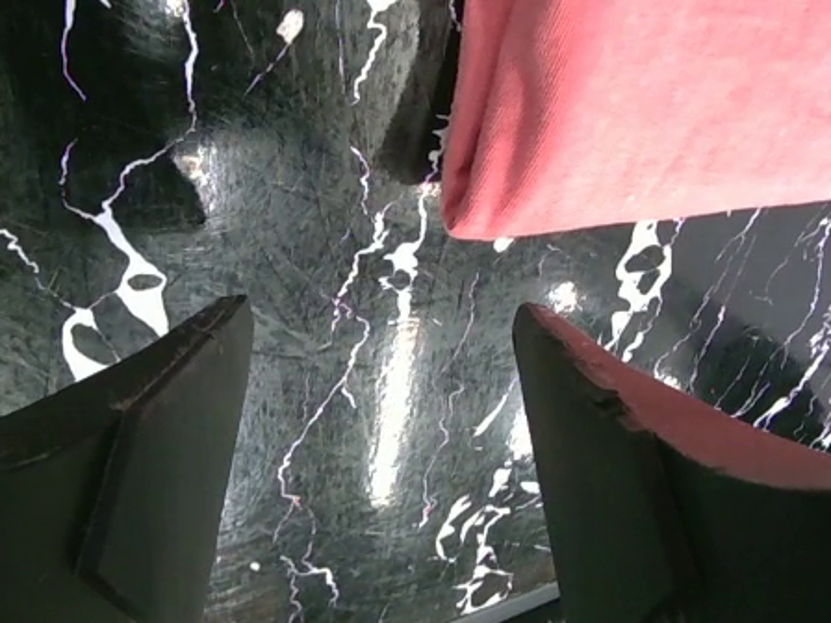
From the end effector fingertips to the pink cloth at (726,8) it is 10 centimetres.
